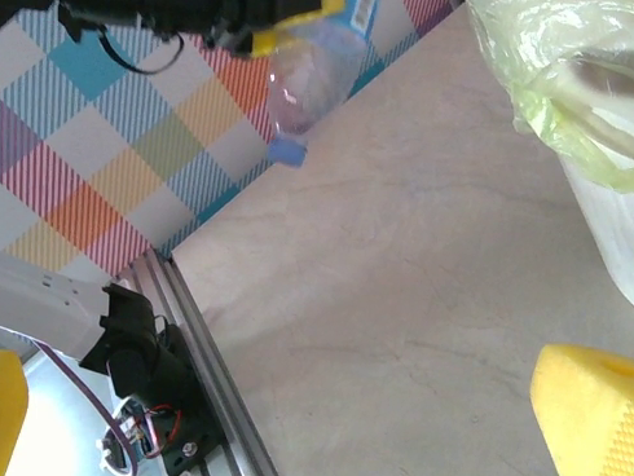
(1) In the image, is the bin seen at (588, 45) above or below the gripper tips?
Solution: above
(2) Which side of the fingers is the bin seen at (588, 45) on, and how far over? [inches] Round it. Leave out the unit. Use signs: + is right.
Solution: 5
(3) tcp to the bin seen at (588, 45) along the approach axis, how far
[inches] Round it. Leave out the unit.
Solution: 5
